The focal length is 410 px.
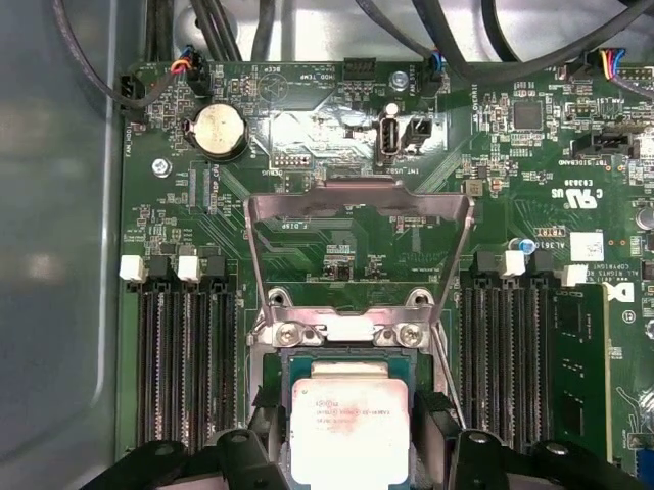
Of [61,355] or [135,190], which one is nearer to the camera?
[61,355]

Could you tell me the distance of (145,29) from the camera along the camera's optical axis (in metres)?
0.178

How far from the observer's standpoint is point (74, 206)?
13.6 centimetres

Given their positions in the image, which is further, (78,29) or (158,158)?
(158,158)

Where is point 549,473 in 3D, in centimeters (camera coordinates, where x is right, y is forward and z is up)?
(5.3, 9.4, -5.2)

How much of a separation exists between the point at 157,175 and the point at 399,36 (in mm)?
103

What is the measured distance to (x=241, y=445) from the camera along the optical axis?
101 mm

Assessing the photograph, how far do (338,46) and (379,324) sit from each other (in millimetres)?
121

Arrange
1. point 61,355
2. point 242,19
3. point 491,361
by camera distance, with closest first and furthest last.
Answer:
point 61,355, point 491,361, point 242,19

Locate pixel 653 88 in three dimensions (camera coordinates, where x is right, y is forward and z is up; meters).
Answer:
(0.133, 0.163, 0.066)

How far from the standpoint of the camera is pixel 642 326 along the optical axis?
0.158 metres

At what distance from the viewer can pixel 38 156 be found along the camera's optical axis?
0.387 feet

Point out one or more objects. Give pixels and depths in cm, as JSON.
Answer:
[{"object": "cpu", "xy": [349, 430], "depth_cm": 14.8}, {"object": "hinged load plate", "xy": [360, 192], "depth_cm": 11.0}, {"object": "socket", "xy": [342, 355], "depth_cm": 15.3}]

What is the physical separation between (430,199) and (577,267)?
6.6cm

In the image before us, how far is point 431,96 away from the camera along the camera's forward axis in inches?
6.34

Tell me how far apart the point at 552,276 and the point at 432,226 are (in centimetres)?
4.7

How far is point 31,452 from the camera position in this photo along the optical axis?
11.6cm

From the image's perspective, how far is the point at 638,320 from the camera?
15.8cm
